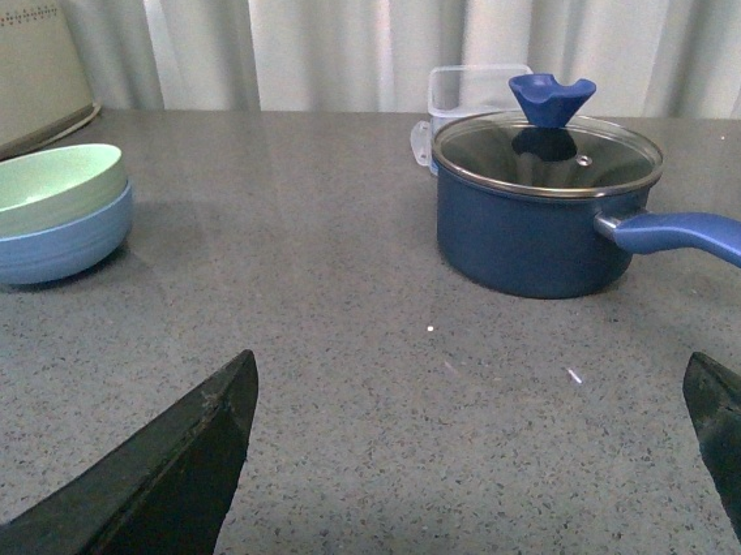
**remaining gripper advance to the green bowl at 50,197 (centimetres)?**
23.8 centimetres

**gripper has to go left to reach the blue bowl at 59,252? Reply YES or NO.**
YES

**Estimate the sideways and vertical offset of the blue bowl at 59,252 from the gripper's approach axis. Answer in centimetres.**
left: 26.4 centimetres, then down: 11.6 centimetres

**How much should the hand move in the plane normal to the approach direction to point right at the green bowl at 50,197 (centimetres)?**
left: 25.5 centimetres, then down: 7.3 centimetres

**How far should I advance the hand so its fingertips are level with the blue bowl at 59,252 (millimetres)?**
239 millimetres

